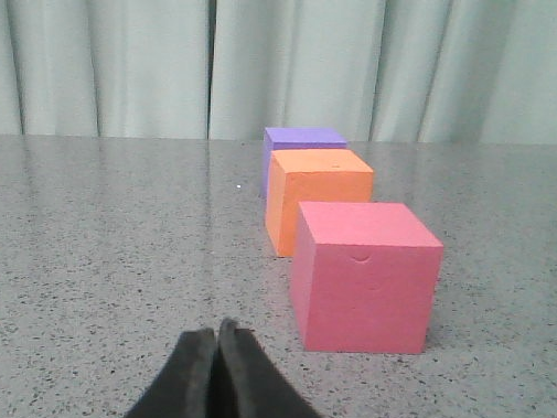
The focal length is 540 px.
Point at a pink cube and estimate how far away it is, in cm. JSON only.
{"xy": [366, 259], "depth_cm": 25.1}
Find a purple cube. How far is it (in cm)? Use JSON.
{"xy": [278, 138], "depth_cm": 45.4}
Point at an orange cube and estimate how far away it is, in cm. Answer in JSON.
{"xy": [318, 175], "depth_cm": 35.4}
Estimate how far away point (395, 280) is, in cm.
25.5
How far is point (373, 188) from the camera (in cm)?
53.0
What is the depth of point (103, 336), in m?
0.28
